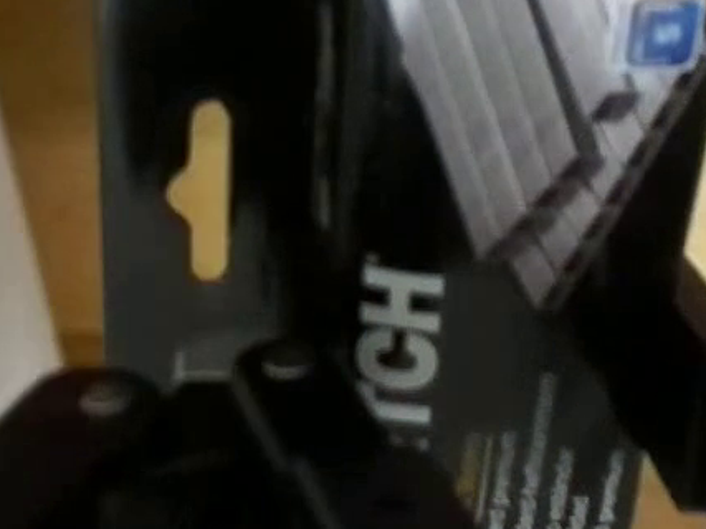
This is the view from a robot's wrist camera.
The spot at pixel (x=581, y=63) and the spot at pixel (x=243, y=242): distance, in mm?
About 62 mm.
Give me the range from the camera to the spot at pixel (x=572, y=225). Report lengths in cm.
It's 14.0 cm away.
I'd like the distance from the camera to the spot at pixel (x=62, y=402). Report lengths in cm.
Approximately 11.6 cm.
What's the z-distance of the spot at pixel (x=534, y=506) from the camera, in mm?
It's about 159 mm away.
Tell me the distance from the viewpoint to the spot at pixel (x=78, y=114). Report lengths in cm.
Approximately 32.7 cm.
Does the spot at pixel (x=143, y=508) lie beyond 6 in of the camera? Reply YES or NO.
NO.
